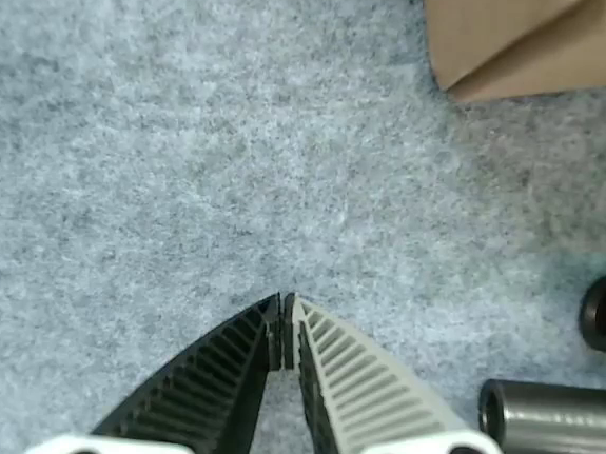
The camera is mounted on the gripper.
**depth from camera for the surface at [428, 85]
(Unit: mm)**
Its depth is about 114 mm.

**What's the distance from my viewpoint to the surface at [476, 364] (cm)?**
It's roughly 12.2 cm from the lens.

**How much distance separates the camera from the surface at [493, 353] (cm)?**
The camera is 12.1 cm from the surface at [493, 353].

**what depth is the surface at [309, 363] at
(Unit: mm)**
It's roughly 103 mm from the lens.

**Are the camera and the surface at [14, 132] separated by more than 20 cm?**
nope

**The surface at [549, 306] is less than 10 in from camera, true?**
yep

